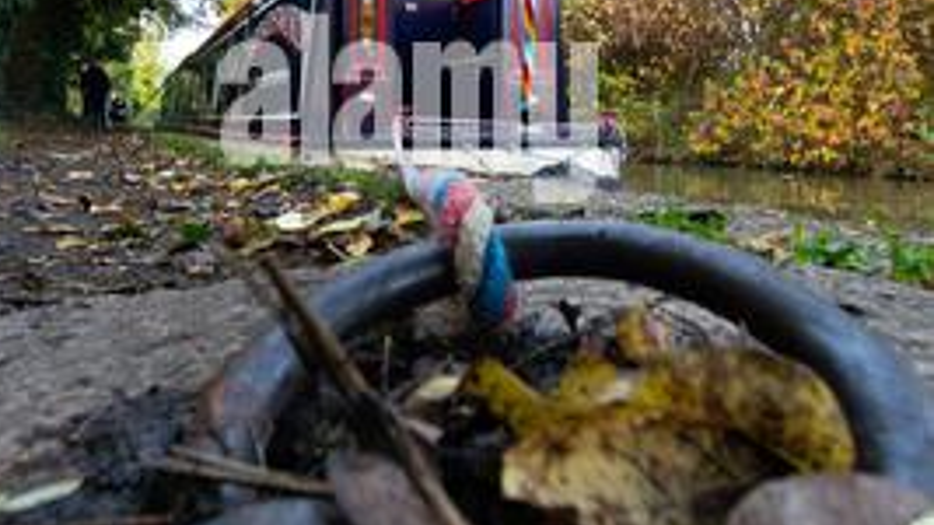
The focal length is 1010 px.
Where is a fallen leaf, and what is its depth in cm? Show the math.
Position in the image: (655, 449)
Endpoints: (505, 474), (841, 418)
Size in the image = √((841 − 505)² + (474 − 418)²) = 341 px
Physical size ≈ 7.5 cm
Distance = focal length × physical size ÷ size in the image = 1010 × 7.5 ÷ 341 = 22.2 cm
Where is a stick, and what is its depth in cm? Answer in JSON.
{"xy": [407, 460], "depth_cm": 21.3}
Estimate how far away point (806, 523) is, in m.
0.19
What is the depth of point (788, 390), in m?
0.22
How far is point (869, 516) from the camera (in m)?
0.20
